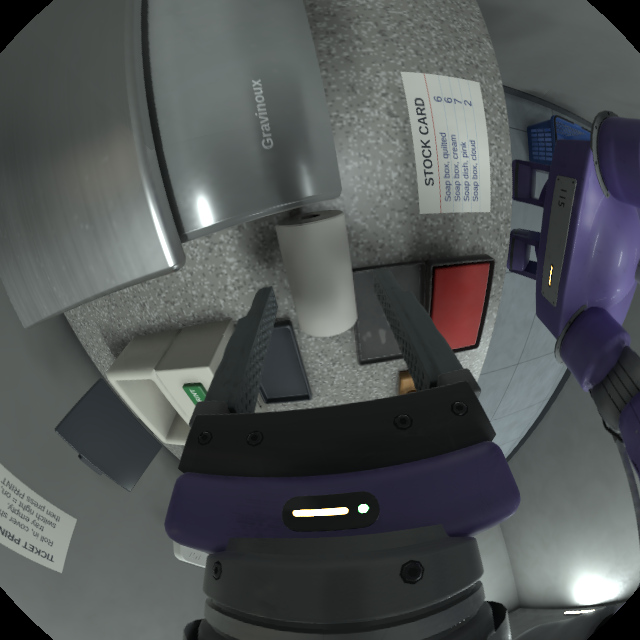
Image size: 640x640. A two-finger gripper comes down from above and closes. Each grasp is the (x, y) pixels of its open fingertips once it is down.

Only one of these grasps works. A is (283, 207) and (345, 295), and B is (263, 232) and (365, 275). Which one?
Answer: B

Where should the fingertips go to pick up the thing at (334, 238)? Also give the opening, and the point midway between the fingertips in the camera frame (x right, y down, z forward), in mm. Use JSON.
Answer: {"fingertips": [[276, 276], [364, 262]], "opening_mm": 70, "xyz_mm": [0, -40, 195]}

